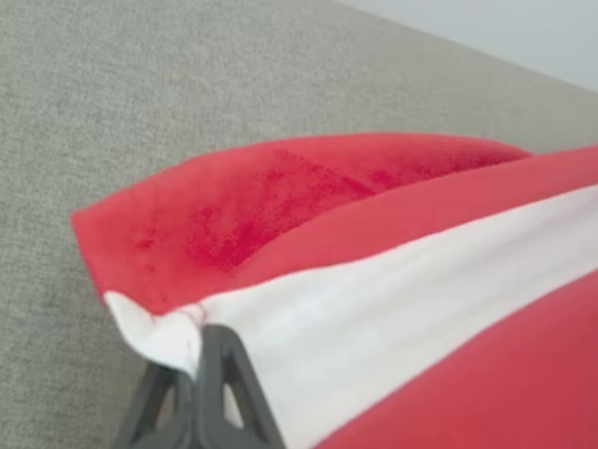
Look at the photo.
(1) Which of the spot at (x=37, y=16) and the spot at (x=513, y=221) is the camera farther from?
(A) the spot at (x=513, y=221) (B) the spot at (x=37, y=16)
Solution: B
(2) Depth estimate for the spot at (x=367, y=305), please.
(A) 30.7 cm (B) 15.0 cm
Solution: B
(3) Not the pixel distance, the real one: how far is the spot at (x=316, y=29) from the spot at (x=513, y=221)?
(A) 30.7 cm (B) 19.8 cm (C) 73.8 cm (D) 47.6 cm
Solution: B
(4) The spot at (x=188, y=143) or the spot at (x=590, y=26), farther from camera?
(A) the spot at (x=590, y=26) (B) the spot at (x=188, y=143)
Solution: A
(5) In this picture, how far from the camera is the spot at (x=559, y=407)?
(A) 14.8 cm (B) 22.6 cm
Solution: A
